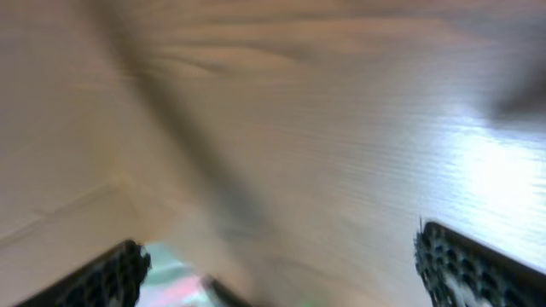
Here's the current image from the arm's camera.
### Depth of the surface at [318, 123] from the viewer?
17.1 centimetres.

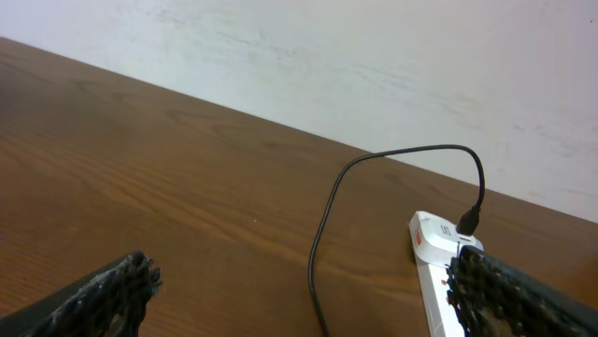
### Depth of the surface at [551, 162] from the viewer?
55.6 centimetres.

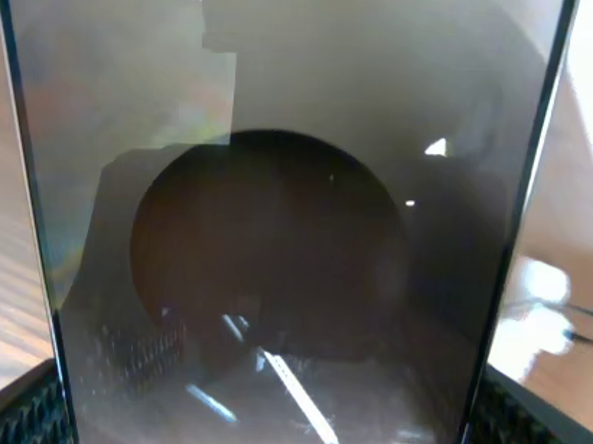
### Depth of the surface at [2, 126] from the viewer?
22.0 centimetres.

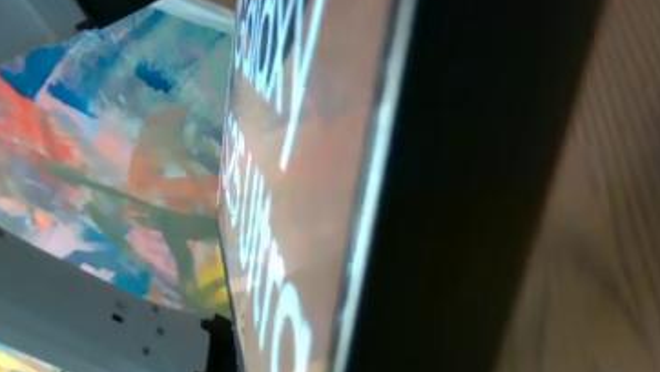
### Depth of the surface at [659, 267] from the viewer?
29.5 centimetres.

